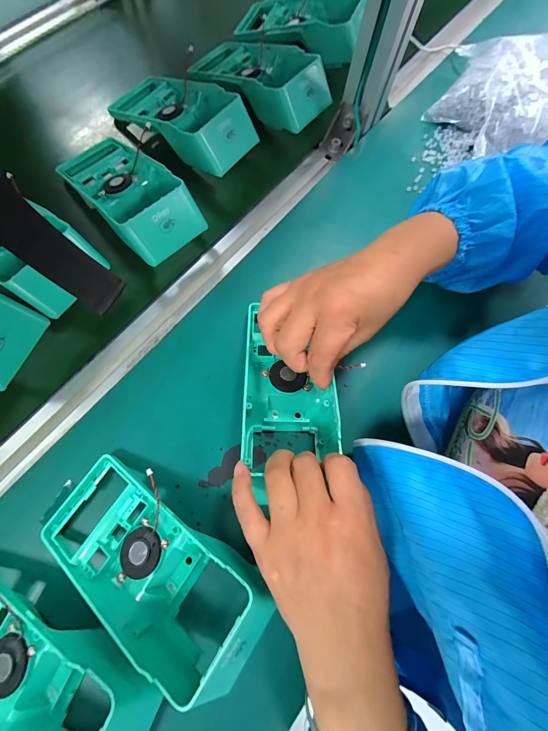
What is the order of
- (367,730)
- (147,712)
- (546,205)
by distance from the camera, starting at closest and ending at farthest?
(367,730) → (147,712) → (546,205)

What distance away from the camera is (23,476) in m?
0.262

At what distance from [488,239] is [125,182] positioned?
14.34 inches

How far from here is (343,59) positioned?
397 mm

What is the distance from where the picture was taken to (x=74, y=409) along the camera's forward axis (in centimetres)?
28.0

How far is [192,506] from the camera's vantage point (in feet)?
0.856

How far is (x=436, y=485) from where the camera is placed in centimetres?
18.8

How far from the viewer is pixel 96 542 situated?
0.772 ft

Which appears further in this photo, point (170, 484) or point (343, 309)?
point (170, 484)

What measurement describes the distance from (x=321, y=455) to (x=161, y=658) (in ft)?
0.610

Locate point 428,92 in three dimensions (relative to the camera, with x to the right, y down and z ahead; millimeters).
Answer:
(216, -382, 413)

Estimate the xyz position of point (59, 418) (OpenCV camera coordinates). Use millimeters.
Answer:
(-202, 50, 277)

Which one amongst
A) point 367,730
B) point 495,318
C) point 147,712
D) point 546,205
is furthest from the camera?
point 495,318

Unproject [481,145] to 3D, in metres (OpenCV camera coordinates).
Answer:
(0.262, -0.277, 0.371)

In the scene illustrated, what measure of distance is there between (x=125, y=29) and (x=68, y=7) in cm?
7.7

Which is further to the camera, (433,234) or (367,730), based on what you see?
(433,234)

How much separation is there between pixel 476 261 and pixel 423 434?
0.496 feet

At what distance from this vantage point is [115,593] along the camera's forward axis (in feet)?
0.739

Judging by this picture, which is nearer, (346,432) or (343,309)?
(343,309)

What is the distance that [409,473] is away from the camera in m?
0.198

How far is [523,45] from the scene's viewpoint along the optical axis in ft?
1.210

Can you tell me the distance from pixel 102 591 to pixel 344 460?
208mm

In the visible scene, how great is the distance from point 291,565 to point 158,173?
15.25 inches
